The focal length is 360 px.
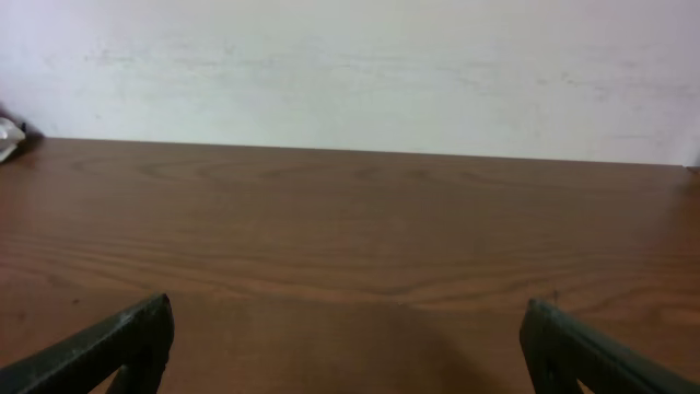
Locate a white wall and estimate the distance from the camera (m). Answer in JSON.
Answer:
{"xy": [350, 66], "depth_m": 0.547}

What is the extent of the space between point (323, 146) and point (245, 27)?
21.7 cm

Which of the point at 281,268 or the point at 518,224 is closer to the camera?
the point at 281,268

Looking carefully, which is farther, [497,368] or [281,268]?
[281,268]

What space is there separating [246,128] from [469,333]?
47.4 centimetres

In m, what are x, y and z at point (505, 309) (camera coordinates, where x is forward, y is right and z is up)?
(0.318, 0.143, -0.102)

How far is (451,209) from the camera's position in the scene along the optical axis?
1.503ft

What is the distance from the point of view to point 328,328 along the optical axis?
0.30 meters

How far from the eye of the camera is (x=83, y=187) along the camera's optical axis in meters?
0.49

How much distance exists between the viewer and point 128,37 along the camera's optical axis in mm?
547

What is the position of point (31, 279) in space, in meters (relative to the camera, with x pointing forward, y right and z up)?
(0.335, -0.301, -0.080)

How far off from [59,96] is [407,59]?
58.9 cm

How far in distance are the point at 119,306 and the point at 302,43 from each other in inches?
16.52

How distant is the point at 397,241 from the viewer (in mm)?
399

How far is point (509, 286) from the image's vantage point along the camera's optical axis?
34.4cm

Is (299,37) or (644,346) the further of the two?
(299,37)

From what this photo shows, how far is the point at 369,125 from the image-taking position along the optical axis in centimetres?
59.0

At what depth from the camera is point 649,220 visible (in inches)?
17.55
